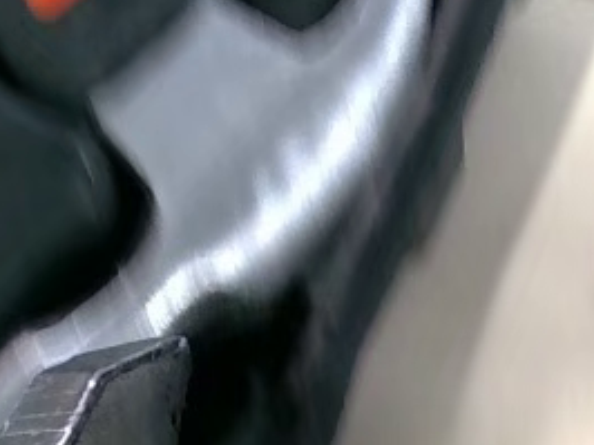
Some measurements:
Calculate the distance from point x=5, y=7 to the hammer at x=269, y=177. (in mm)

Roughly 43 mm

Depth to the hammer at x=269, y=177, please. (in mm)

Roughly 113 mm

Depth of point x=340, y=90 from the viewer? (in mm)

Roughly 115 mm

In this picture, how far from the camera is point x=351, y=32? (in mm)

Roughly 117 mm

